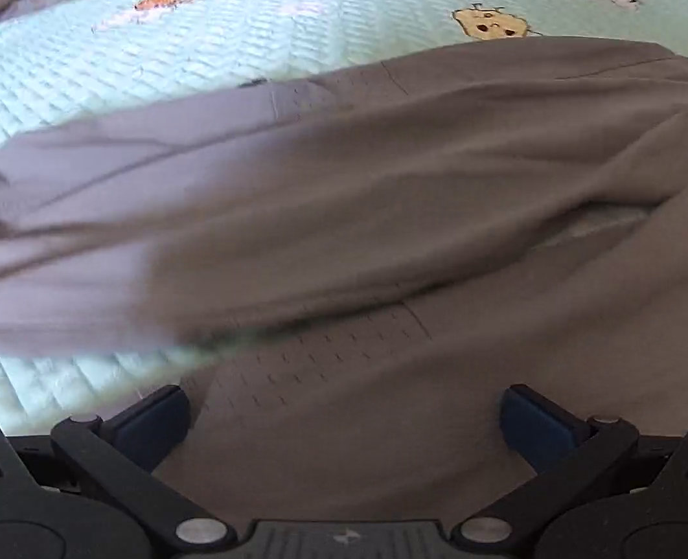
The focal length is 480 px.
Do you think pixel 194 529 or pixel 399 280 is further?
pixel 399 280

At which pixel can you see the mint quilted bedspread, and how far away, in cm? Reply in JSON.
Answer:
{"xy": [15, 391], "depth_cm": 16.3}

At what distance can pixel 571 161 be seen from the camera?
213mm

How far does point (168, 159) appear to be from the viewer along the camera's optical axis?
0.777 ft

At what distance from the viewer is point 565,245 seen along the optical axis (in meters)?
0.18

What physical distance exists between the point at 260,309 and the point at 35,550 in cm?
13.0

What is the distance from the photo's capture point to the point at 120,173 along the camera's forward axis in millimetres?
237

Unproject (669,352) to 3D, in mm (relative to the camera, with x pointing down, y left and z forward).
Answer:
(28, -122, 150)

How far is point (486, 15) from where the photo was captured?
398 millimetres

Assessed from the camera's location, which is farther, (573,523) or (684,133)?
(684,133)

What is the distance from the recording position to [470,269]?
0.594 feet

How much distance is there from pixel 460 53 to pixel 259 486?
278mm

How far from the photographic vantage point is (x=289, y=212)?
0.655 feet

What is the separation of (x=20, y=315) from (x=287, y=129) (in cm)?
16.0

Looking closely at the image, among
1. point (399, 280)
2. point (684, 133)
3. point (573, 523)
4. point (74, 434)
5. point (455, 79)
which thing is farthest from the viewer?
point (455, 79)

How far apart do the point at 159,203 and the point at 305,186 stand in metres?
0.07

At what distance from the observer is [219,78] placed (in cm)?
32.6

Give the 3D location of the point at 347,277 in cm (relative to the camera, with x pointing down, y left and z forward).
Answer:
(-0.1, -0.1, 17.9)
